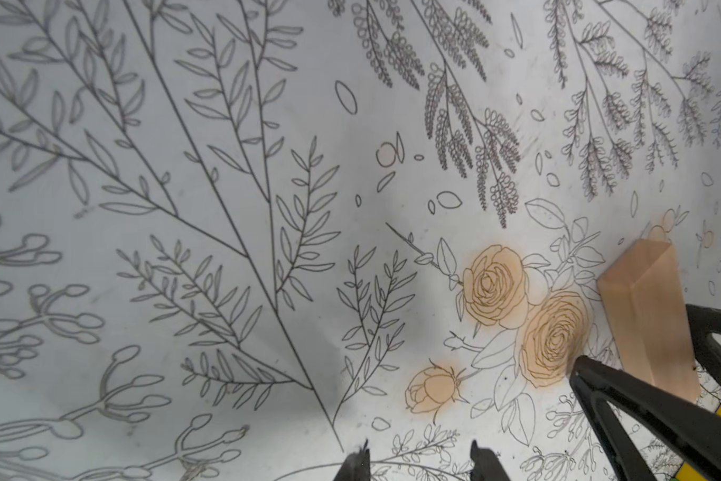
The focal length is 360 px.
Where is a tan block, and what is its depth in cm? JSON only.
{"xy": [639, 284], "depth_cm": 13.7}
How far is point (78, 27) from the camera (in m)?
0.066
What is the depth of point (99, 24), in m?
0.068
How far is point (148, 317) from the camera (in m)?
0.082
